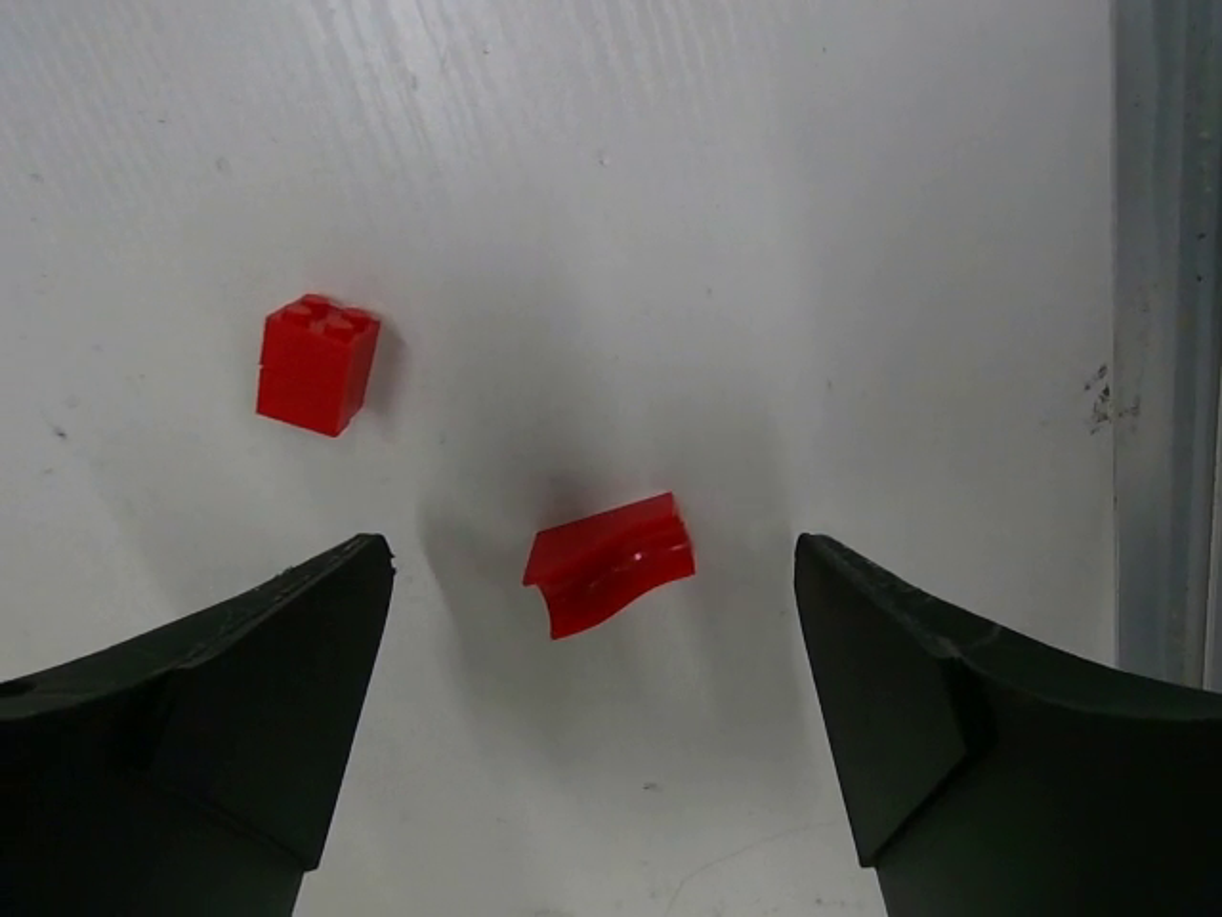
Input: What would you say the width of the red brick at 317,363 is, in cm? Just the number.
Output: 2.0
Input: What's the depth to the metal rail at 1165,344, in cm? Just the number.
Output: 13.9
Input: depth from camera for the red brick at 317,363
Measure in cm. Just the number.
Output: 13.5
